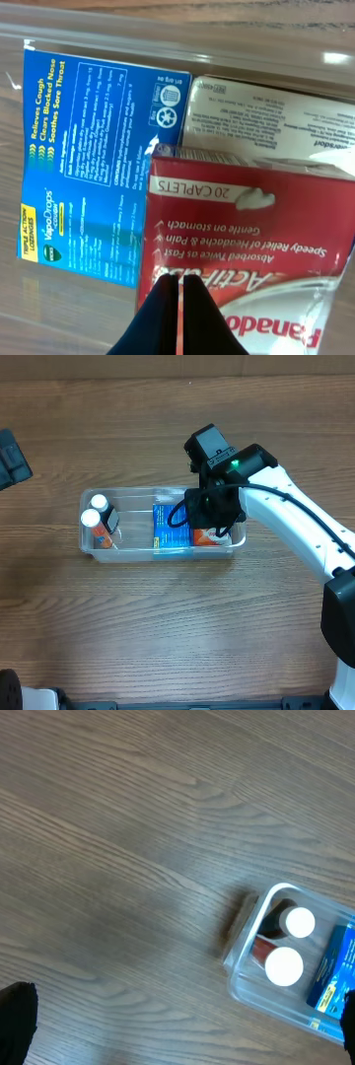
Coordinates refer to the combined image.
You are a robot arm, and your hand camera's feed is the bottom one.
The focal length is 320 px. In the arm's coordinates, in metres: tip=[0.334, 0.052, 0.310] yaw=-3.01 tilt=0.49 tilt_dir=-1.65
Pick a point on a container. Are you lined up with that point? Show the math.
Container: pixel (242, 960)
Where the gripper would land: (159, 919)
Error right in the picture: about 0.080 m
Error up in the picture: about -0.034 m
Picture right, in the arm's axes = (cos(yaw), sin(yaw)) = (cos(-3.01), sin(-3.01)) = (-0.991, -0.131)
Picture up, in the arm's axes = (-sin(yaw), cos(yaw)) = (0.131, -0.991)
Move = error right * picture right + error up * picture up = 0.080 * (-0.991, -0.131) + (-0.034) * (0.131, -0.991) = (-0.084, 0.023) m
Target = tip + move = (0.334, 0.052) + (-0.084, 0.023) = (0.250, 0.075) m
Length of the move = sqrt((-0.084)^2 + 0.023^2) = 0.087 m
Lined up (within 0.02 m)? 0.087 >= 0.02, so no
